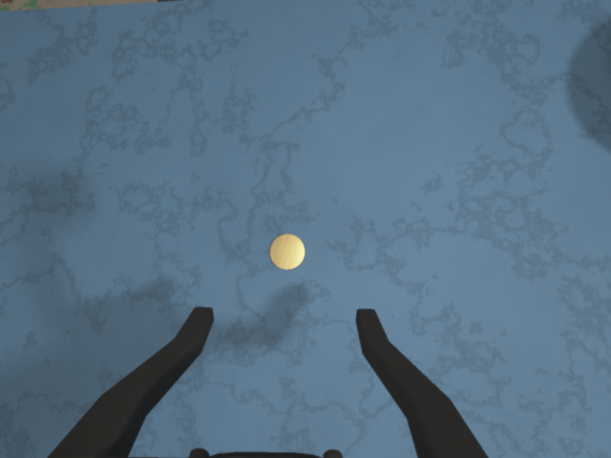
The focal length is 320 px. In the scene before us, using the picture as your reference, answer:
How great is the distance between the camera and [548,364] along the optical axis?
0.183m

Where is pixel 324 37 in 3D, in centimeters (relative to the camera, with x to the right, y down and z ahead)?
(1.4, -14.1, 23.2)

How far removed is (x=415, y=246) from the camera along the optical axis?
20.3 centimetres

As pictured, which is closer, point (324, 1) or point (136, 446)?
point (136, 446)

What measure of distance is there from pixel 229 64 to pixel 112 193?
5.28 inches

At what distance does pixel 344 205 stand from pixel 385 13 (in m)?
0.143

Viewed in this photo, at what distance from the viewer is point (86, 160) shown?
251mm

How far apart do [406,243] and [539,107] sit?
122 millimetres

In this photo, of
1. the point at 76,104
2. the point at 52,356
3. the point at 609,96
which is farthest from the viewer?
the point at 76,104

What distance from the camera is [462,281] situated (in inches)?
7.71

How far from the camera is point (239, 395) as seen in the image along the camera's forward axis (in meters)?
0.209

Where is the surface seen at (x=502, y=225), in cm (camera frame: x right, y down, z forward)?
(12.3, -0.2, 19.6)

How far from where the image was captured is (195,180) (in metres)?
0.234

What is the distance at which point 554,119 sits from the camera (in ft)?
0.655

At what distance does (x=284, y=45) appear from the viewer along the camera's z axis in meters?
0.237

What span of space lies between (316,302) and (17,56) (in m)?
0.334

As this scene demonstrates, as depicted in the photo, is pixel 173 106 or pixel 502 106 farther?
pixel 173 106
